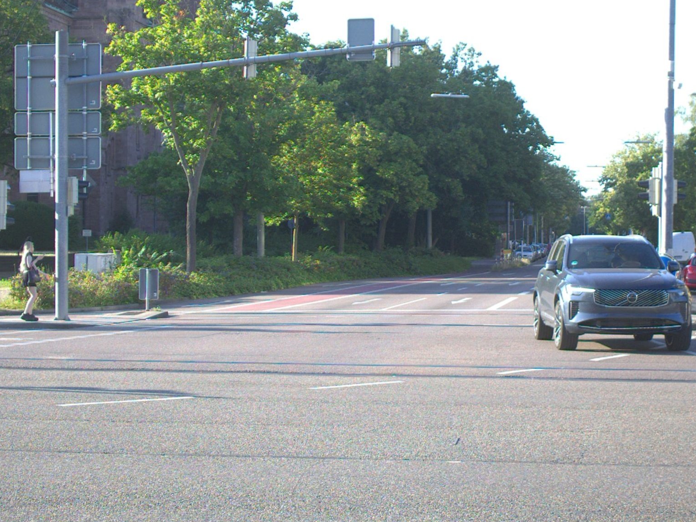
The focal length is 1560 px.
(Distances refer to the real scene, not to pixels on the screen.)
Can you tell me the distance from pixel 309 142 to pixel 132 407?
2050 inches

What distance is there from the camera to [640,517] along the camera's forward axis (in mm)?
8534

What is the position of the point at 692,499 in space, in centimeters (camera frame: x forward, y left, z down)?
(905, -200, 137)

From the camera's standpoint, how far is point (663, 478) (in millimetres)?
9909

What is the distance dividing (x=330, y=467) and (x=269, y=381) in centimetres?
714

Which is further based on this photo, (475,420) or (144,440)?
(475,420)

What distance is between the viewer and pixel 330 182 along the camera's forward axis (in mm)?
73518

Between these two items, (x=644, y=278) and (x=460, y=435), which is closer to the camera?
(x=460, y=435)

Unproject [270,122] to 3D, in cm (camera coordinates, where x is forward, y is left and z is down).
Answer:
(6386, 318, -561)

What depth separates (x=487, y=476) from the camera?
9.87 m

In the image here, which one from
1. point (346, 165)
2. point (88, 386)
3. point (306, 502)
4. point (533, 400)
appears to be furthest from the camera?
point (346, 165)

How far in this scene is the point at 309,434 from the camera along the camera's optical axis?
1211cm

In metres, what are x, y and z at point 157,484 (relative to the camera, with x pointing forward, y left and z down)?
(9.53, 1.15, 1.35)

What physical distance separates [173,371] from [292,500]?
10.3 meters

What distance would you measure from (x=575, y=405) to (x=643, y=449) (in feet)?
11.5

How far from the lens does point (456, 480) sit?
31.5 ft

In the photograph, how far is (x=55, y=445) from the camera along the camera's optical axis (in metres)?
11.3

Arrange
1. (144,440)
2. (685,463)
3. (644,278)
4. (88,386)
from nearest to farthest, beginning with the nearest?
(685,463) < (144,440) < (88,386) < (644,278)

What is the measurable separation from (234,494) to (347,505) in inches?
29.6

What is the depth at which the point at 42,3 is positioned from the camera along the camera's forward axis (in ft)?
221

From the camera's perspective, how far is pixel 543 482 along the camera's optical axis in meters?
9.58

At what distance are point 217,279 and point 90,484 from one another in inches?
1828

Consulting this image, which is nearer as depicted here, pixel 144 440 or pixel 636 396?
pixel 144 440
